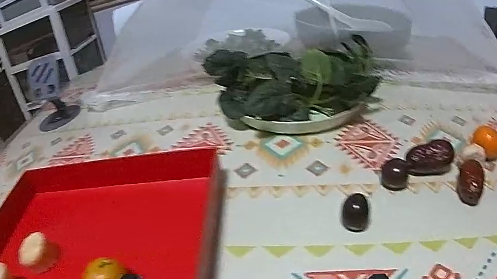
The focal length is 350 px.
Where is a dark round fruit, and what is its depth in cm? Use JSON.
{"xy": [356, 210], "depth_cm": 25.8}
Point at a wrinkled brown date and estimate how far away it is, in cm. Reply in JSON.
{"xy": [470, 187], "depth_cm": 26.2}
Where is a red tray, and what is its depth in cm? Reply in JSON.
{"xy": [147, 212], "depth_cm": 31.0}
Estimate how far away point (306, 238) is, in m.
0.270
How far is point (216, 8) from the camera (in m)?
0.523
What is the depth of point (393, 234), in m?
0.261
